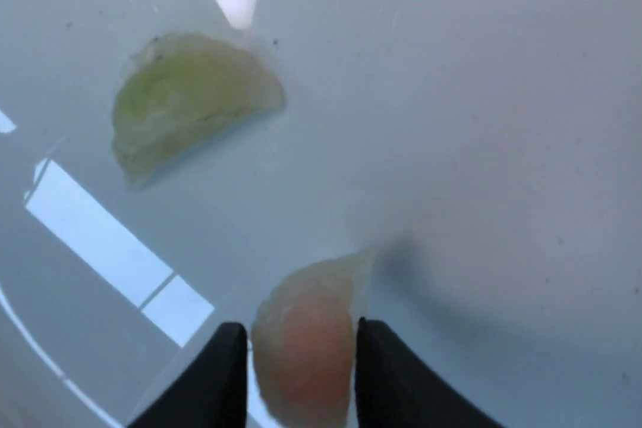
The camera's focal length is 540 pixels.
Question: From end to end, how long is the green dumpling at (186, 101) (cm)? A rough figure will do.
Answer: Roughly 5 cm

Question: Does the green dumpling at (186, 101) have a width larger than 1.4 cm?
Answer: Yep

Question: What's the depth of the pink-orange dumpling at (306, 350) in this frame (cm)? A rough figure will do.
Answer: Roughly 12 cm

Question: The plate at (483, 148) — depth (cm)? A rough figure will do.
Answer: Roughly 13 cm

